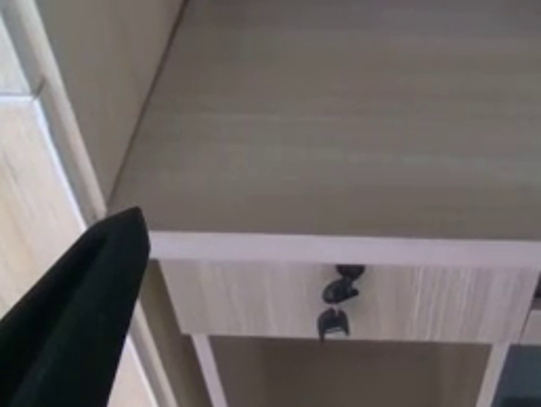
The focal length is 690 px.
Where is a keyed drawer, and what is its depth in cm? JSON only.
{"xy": [447, 305], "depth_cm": 54.8}
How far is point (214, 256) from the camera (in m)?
0.486
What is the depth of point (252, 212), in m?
0.487
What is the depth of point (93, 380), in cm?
10.4
